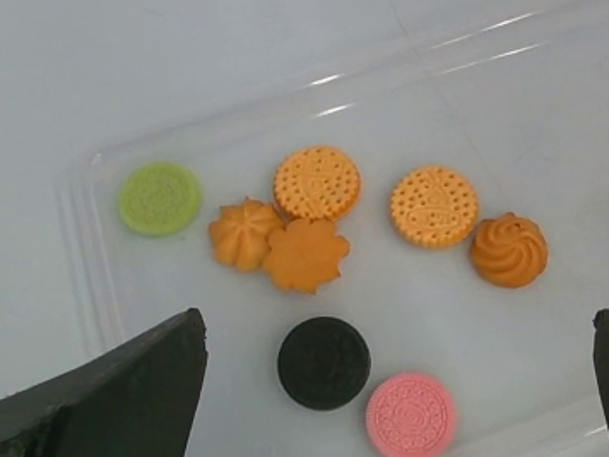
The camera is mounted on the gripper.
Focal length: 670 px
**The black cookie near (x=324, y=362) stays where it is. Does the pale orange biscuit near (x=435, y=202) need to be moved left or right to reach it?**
left

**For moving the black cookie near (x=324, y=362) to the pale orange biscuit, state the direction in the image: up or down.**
up

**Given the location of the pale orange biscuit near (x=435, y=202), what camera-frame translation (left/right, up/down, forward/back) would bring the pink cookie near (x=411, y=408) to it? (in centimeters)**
1.3 cm right; 10.3 cm up; 3.7 cm forward

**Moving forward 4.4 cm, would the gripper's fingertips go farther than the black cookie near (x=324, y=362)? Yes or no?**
no

